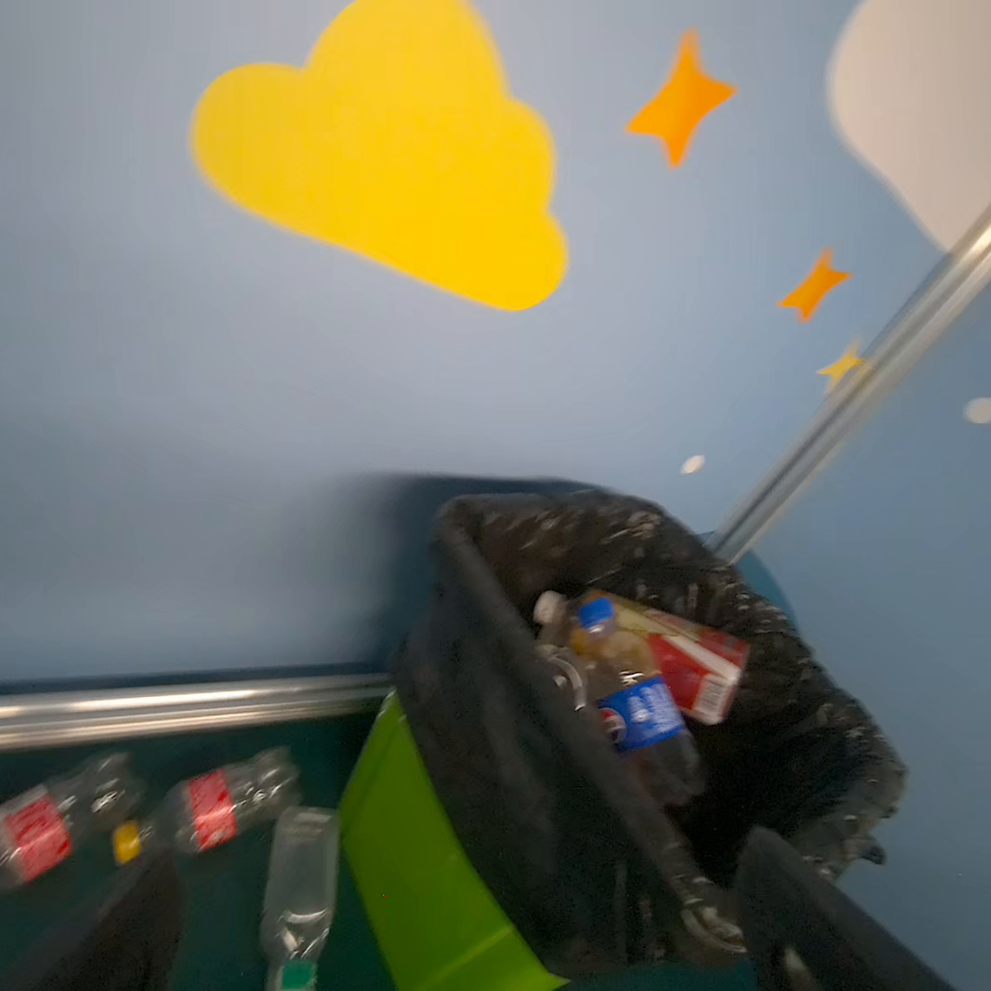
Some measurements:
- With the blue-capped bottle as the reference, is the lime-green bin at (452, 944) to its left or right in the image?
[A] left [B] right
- A
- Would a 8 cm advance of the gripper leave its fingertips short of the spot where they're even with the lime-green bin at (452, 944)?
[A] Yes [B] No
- A
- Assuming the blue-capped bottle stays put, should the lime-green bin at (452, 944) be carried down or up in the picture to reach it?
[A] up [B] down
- A
